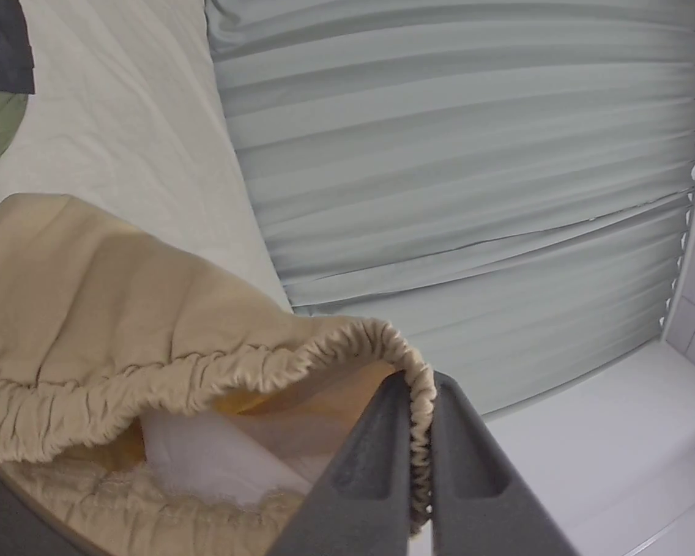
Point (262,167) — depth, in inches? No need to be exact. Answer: ~47 inches.
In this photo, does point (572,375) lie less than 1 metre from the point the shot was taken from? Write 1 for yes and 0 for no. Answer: 0
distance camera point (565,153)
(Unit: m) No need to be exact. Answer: ~1.14 metres.
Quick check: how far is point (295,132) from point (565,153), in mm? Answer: ~1198 millimetres.
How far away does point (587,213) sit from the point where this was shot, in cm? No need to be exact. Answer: ~130 centimetres.
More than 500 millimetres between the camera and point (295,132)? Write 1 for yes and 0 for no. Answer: 1
